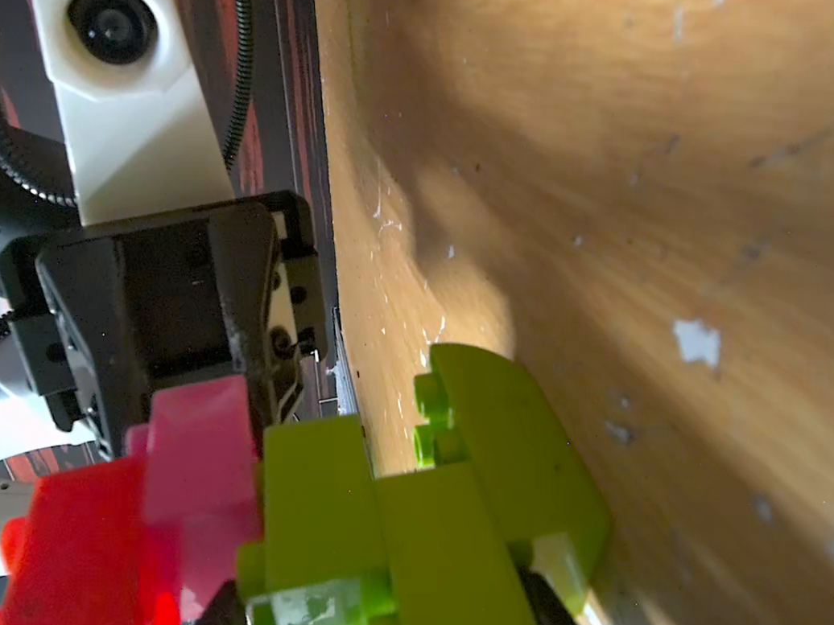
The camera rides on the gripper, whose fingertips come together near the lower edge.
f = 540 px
(1) How far is the lime green lego brick at pixel column 464, row 615 from my fingertips?
A) 26mm B) 42mm
Solution: A
